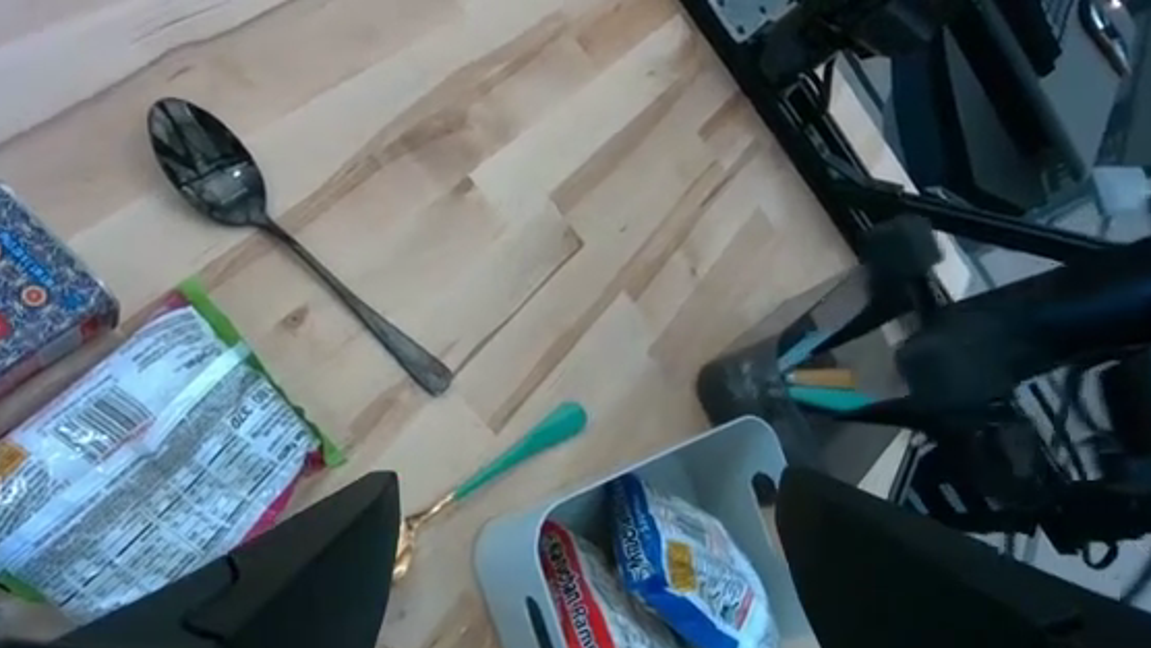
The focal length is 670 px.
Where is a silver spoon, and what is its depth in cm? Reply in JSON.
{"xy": [203, 158], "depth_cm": 32.5}
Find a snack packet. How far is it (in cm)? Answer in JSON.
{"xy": [686, 572], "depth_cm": 34.5}
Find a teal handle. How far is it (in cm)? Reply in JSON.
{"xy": [562, 425], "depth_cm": 43.1}
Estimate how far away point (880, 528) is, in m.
0.081
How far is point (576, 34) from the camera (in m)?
0.523
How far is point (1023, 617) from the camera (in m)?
0.060
